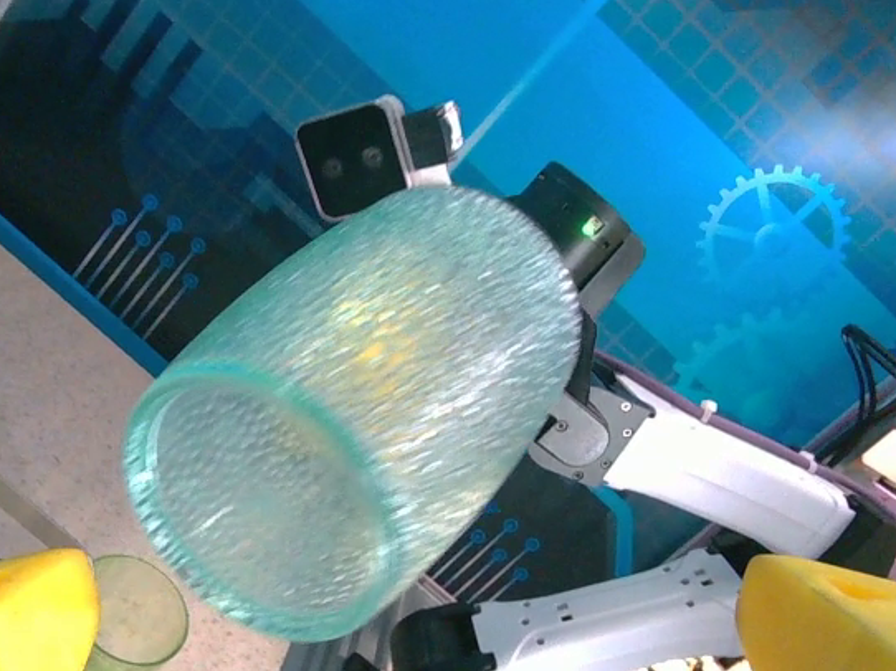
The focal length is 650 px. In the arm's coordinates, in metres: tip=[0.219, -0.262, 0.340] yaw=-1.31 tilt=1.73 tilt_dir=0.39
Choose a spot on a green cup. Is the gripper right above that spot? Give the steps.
Green cup: at (142, 633)
Where the gripper would land: below the image
Error right in the image: about 0.011 m
Error up in the image: about 0.237 m
Image right, in the arm's axes = (cos(yaw), sin(yaw)) = (cos(-1.31), sin(-1.31)) = (0.258, -0.966)
Image up, in the arm's axes = (-sin(yaw), cos(yaw)) = (0.966, 0.258)
Move = error right * image right + error up * image up = 0.011 * (0.258, -0.966) + 0.237 * (0.966, 0.258) = (0.232, 0.051) m
Target = tip + move = (0.219, -0.262) + (0.232, 0.051) = (0.451, -0.211) m
Length of the move = sqrt(0.232^2 + 0.051^2) = 0.238 m
Lined up (within 0.02 m)? 0.238 >= 0.02, so no
